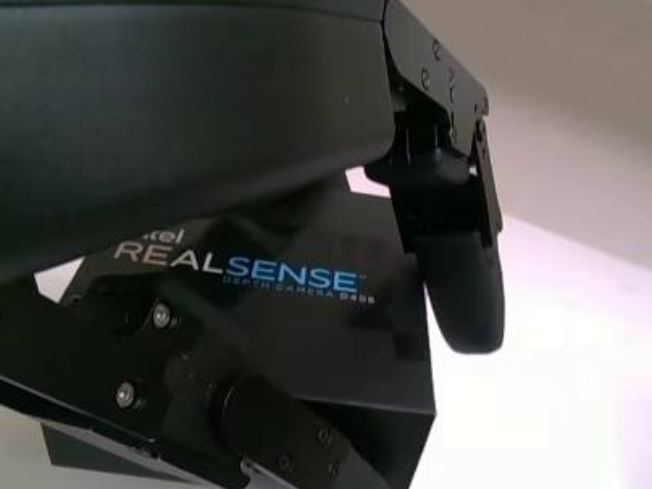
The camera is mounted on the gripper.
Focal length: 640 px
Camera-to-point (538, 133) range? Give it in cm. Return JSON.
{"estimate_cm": 41.4}
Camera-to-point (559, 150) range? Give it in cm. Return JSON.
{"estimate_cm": 41.9}
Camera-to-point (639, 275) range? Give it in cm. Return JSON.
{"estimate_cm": 42.9}
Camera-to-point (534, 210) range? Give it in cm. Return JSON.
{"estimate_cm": 44.5}
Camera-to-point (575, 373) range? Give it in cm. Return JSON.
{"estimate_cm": 31.8}
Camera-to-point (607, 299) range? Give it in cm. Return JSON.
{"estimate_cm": 38.7}
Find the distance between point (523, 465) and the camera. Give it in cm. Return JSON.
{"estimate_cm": 25.7}
